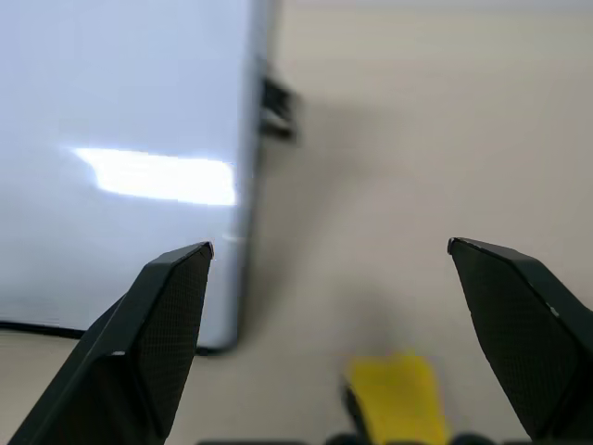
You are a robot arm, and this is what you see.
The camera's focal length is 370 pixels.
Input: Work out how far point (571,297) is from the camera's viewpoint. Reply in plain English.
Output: Measured from the camera, point (571,297) is 6.8 cm away.
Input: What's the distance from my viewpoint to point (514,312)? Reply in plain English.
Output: The distance between the lens and point (514,312) is 7.5 cm.
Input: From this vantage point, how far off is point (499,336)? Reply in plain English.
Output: Seen from the camera, point (499,336) lies at a depth of 8.0 cm.
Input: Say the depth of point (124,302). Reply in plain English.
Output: The camera depth at point (124,302) is 6.8 cm.
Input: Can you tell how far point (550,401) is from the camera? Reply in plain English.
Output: In this image, the depth of point (550,401) is roughly 6.5 cm.
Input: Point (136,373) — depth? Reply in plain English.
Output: Point (136,373) appears at a camera distance of 6.0 cm.
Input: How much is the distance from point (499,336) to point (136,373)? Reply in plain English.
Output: The distance separating point (499,336) and point (136,373) is roughly 7.5 cm.
